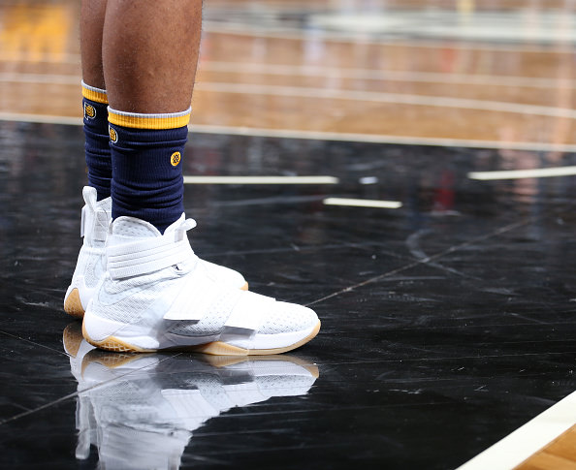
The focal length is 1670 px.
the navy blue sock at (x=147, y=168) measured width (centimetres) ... 9
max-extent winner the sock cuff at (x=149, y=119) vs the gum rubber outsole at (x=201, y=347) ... gum rubber outsole
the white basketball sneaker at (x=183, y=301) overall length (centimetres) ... 30
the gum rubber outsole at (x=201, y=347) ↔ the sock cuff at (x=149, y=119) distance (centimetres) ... 33
